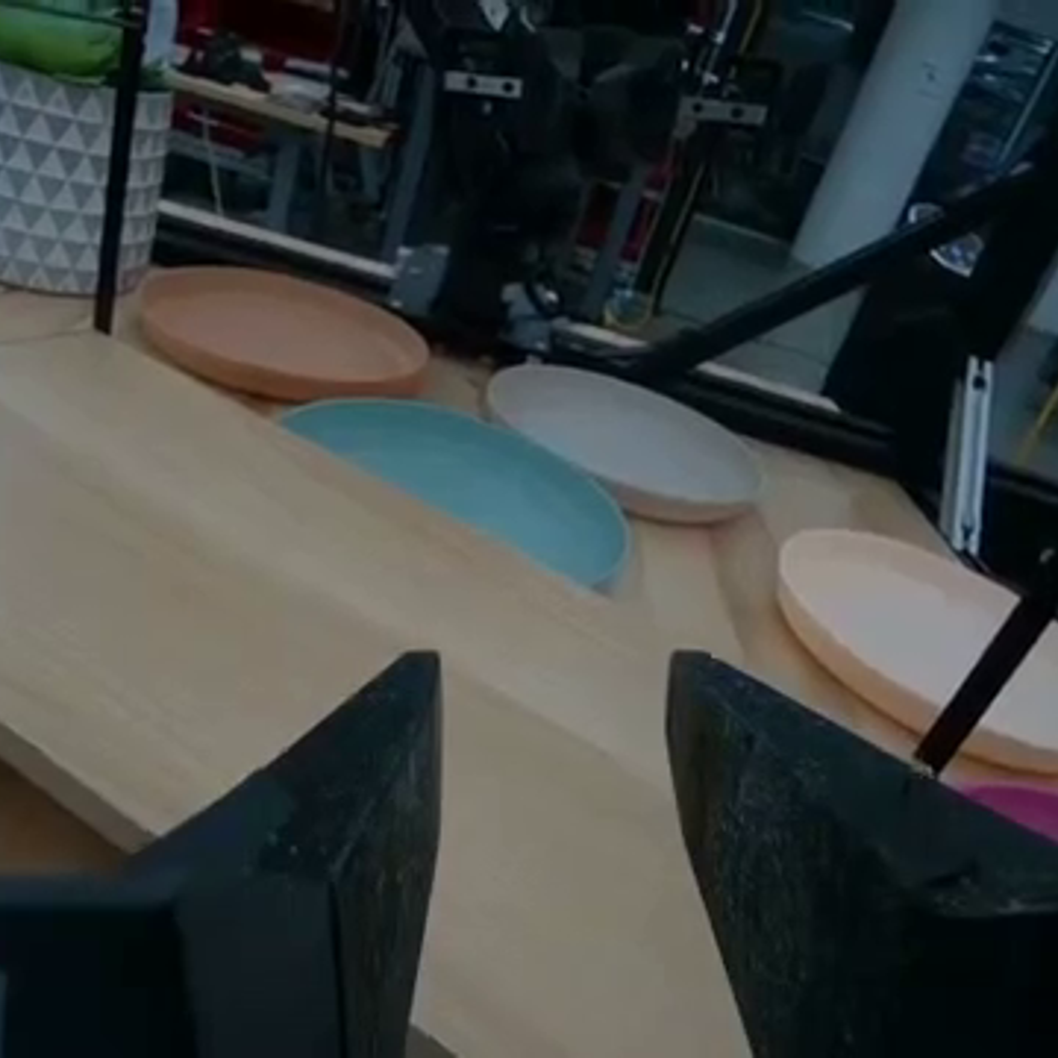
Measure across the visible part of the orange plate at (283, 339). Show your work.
True span ≈ 18.5 cm
Edge pixels: (142, 307), (423, 368)
Span in pixels = √((423 − 142)² + (368 − 307)²) = 288 px
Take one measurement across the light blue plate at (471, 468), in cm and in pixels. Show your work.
True span ≈ 17.7 cm
Edge pixels: (341, 400), (627, 551)
Span in pixels = √((627 − 341)² + (551 − 400)²) = 323 px
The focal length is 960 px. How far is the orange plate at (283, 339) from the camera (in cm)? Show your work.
Depth = focal length × true span ÷ span in pixels = 960 × 18.5 ÷ 288 = 61.7 cm
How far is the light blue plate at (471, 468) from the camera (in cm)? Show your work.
Depth = focal length × true span ÷ span in pixels = 960 × 17.7 ÷ 323 = 52.6 cm
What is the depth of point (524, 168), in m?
0.65
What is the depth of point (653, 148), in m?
0.52
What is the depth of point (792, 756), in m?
0.08
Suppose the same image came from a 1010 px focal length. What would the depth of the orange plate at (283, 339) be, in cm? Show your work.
Depth = focal length × true span ÷ span in pixels = 1010 × 18.5 ÷ 288 = 64.9 cm
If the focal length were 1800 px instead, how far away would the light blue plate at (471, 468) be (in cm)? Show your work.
Depth = focal length × true span ÷ span in pixels = 1800 × 17.7 ÷ 323 = 98.6 cm
